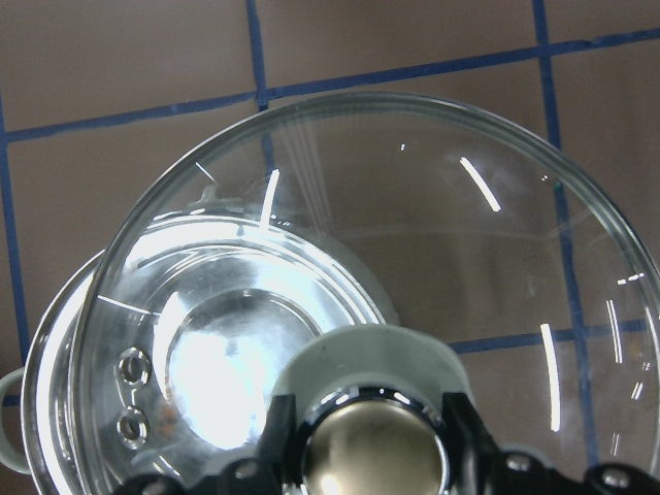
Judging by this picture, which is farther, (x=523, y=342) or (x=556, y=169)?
(x=523, y=342)

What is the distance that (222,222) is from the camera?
9.42 inches

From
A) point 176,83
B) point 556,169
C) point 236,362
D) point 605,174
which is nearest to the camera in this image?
point 556,169

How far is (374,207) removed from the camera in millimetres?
418

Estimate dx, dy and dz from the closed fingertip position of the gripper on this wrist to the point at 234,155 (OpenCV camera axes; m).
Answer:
(-0.056, -0.099, 0.057)

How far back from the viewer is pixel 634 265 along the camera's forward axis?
19.6 cm

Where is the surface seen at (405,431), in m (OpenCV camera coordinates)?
(0.020, 0.050, 0.129)

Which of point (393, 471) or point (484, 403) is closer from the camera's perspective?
point (393, 471)

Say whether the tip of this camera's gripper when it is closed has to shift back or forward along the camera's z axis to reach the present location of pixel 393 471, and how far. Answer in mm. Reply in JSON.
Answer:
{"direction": "back", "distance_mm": 33}

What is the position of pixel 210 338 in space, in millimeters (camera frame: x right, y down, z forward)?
(-67, 50, 266)

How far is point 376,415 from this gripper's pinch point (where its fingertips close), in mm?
32

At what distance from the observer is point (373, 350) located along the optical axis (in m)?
0.155

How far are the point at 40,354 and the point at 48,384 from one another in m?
0.020

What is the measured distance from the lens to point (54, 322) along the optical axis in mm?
299

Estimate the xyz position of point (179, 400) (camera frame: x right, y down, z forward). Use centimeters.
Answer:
(-8.0, 8.0, 25.2)

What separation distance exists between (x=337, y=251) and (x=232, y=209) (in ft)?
0.234

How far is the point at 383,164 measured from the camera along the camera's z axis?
1.359ft

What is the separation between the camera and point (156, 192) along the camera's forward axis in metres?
0.206

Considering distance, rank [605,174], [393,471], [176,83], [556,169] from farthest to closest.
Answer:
1. [176,83]
2. [605,174]
3. [556,169]
4. [393,471]

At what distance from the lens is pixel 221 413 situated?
0.267 metres

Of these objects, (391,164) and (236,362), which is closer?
(236,362)

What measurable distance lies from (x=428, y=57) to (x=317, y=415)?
357 millimetres

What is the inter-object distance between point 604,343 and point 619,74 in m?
0.224

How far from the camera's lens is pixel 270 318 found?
284mm

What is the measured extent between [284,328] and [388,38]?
0.888 ft

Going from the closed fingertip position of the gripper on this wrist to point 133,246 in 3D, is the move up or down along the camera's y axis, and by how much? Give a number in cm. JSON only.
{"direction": "up", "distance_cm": 5.8}

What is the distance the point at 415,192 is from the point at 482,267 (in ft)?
0.280
